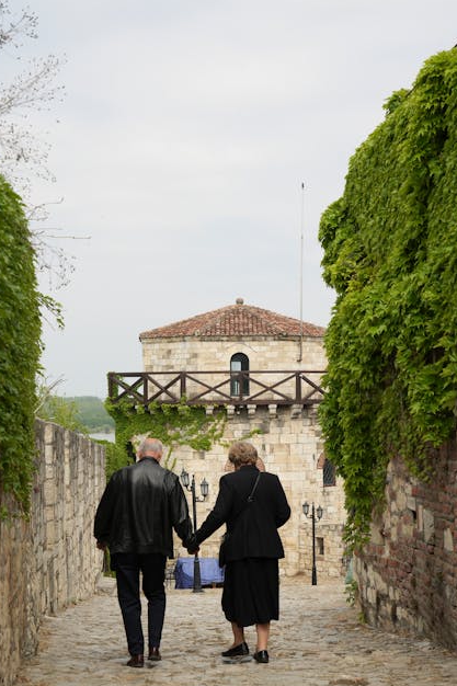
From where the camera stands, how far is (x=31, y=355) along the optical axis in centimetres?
667

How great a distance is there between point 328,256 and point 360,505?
3.02 meters

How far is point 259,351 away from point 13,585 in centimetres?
3023

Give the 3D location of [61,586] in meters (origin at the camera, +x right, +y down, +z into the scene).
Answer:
(-1.96, 2.87, 11.36)

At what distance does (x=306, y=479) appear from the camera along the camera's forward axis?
32.4m

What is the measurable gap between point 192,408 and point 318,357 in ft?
21.9

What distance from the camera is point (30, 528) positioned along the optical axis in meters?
7.98

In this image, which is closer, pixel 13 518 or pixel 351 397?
pixel 13 518

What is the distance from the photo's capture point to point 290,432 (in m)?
32.5

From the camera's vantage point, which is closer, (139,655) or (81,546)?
(139,655)

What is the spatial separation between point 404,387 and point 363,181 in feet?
9.68

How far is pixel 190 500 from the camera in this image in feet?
106

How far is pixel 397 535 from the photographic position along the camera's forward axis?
9250mm

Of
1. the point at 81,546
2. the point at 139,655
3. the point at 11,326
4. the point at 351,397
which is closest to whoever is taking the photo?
the point at 11,326

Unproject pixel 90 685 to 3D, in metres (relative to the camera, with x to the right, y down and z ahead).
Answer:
(-0.90, 2.23, 6.26)

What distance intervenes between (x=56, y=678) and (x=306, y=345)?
3070 centimetres

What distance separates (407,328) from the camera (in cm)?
819

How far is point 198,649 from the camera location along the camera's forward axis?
790 centimetres

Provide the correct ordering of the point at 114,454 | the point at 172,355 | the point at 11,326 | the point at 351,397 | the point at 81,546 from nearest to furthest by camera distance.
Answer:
the point at 11,326 → the point at 351,397 → the point at 81,546 → the point at 114,454 → the point at 172,355

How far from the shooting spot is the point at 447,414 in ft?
25.3

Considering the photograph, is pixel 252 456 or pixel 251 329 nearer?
pixel 252 456

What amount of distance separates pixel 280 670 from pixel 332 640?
7.00 feet

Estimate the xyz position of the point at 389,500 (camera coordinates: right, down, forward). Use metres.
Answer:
(1.60, 1.57, 9.58)
